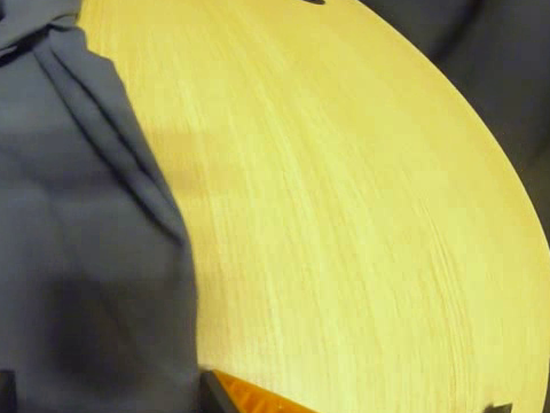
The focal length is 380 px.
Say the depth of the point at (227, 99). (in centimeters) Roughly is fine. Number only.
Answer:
26
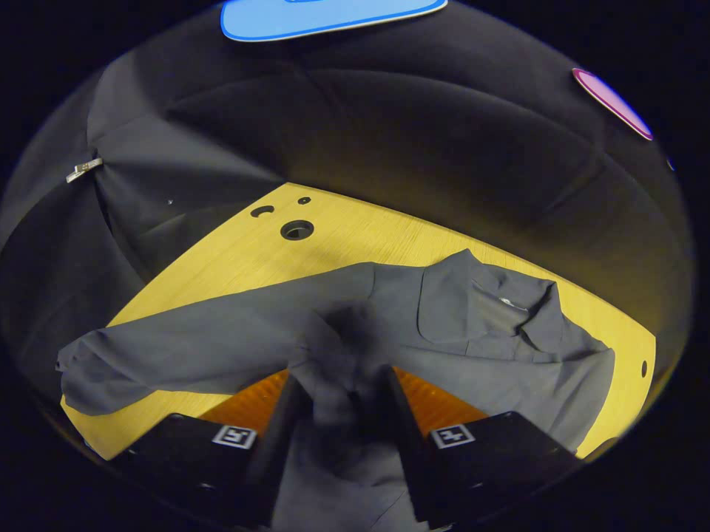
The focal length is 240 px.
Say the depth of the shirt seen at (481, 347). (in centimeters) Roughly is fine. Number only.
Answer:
22
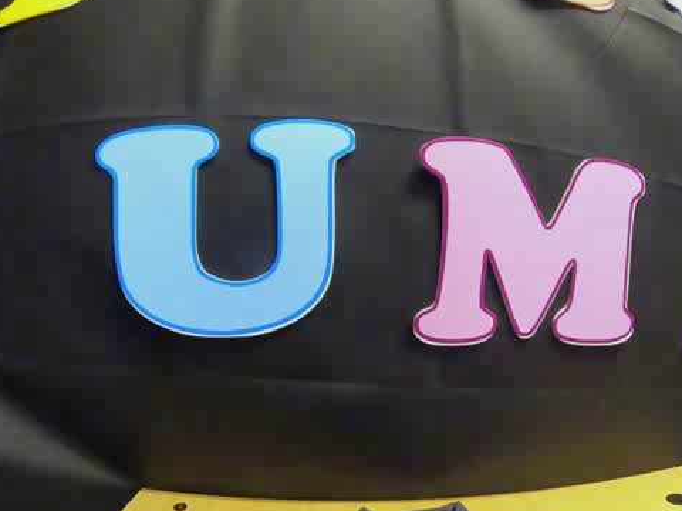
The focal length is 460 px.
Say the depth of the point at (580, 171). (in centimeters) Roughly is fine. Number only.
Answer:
58
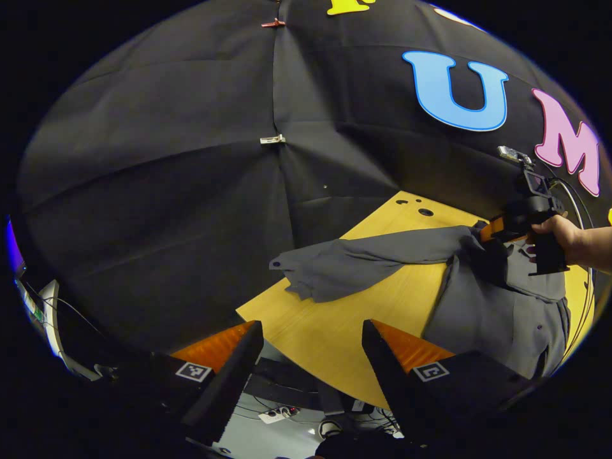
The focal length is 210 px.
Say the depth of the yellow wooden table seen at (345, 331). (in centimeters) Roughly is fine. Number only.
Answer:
26
